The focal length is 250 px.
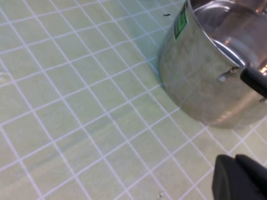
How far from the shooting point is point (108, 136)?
0.323m

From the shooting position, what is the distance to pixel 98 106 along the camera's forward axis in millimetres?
340

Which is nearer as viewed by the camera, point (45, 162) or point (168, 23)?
point (45, 162)

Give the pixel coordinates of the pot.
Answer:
[200,79]

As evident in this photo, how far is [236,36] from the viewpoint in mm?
458

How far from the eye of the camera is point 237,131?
398 millimetres

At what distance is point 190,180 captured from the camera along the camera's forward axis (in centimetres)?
33.1

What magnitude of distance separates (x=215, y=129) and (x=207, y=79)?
0.106 meters

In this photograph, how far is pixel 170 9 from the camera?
49.1cm

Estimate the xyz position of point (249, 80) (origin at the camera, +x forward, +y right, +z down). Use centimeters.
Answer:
(23.4, 10.7, -2.2)

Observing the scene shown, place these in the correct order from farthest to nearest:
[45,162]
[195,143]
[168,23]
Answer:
[168,23] > [195,143] > [45,162]

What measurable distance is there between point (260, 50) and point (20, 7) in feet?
1.304

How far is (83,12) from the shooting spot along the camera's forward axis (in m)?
0.414

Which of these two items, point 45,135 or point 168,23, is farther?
point 168,23

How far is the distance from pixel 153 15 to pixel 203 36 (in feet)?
0.681

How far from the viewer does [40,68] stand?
1.115 feet

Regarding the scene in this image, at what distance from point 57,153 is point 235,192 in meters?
0.243

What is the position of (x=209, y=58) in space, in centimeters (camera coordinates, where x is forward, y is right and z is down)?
(29.0, 8.8, -5.4)
